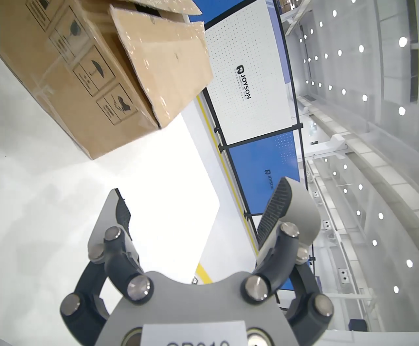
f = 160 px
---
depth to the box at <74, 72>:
0.16 m
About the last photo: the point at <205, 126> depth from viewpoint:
2.14 m
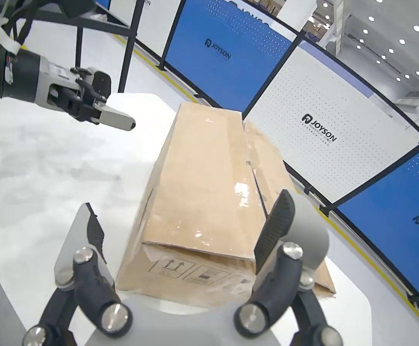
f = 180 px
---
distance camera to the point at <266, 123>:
2.35 m
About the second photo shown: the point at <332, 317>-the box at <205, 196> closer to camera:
the box at <205, 196>
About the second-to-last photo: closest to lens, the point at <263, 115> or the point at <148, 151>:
the point at <148, 151>
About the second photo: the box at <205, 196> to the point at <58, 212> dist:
0.24 m
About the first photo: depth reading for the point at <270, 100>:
2.04 m
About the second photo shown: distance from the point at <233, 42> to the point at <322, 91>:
1.13 m
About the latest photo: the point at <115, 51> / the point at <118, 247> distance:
2.80 m
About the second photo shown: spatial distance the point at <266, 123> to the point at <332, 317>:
2.19 m
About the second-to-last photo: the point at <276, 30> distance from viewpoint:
1.61 m
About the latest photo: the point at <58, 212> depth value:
0.26 m
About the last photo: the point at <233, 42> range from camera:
2.21 m
